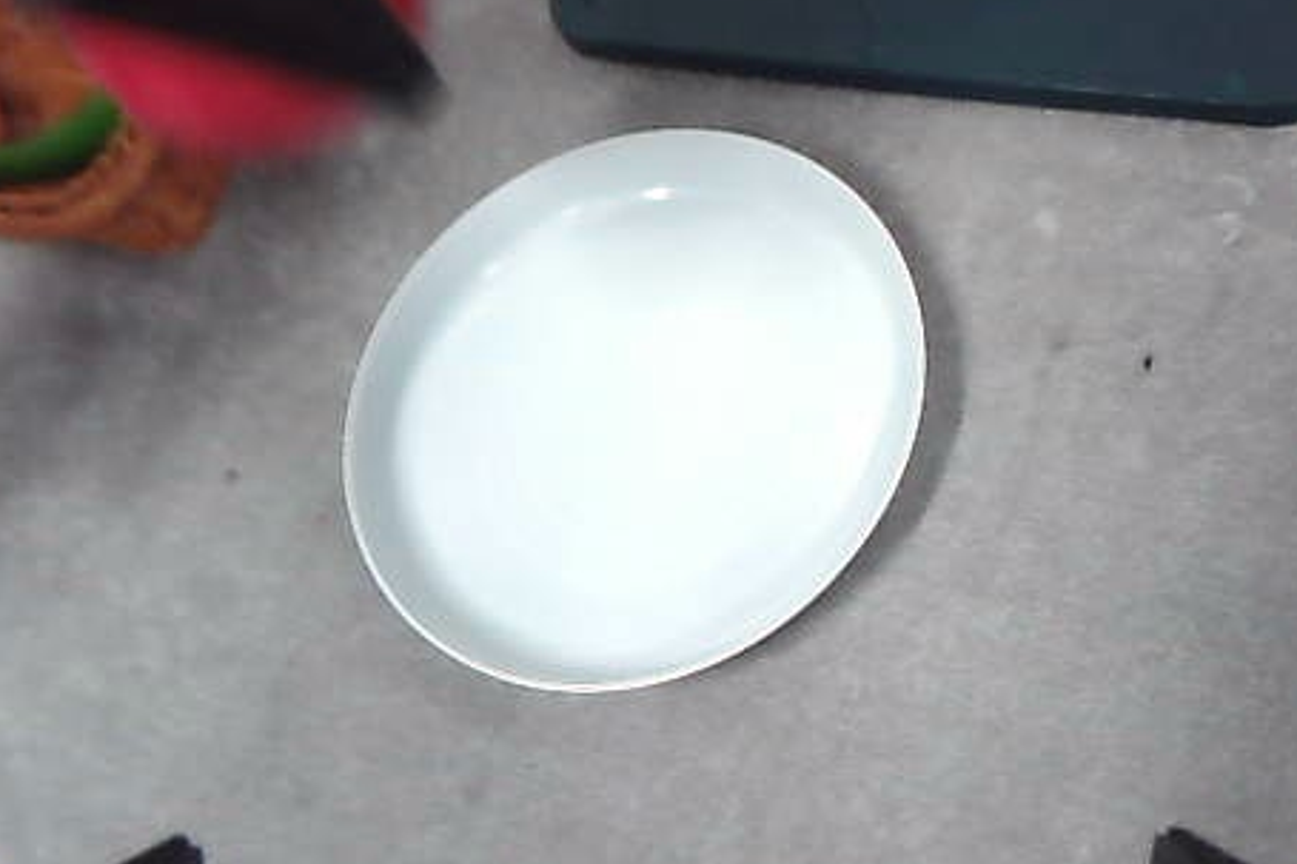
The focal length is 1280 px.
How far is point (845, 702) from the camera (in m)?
0.351
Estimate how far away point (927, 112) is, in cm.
40.6
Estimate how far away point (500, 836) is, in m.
0.370
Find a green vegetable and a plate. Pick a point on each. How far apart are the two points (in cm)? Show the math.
Green vegetable: at (29, 149), depth ≈ 46.2 cm
Plate: at (639, 406), depth ≈ 40.1 cm
Offset in the image plane ≈ 24.1 cm
Depth offset = 46.2 - 40.1 = 6.1 cm
Total distance = √(offset in the image plane² + depth offset²) = √(24.1² + 6.1²) = 24.9 cm
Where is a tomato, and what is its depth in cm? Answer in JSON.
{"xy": [212, 86], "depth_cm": 26.9}
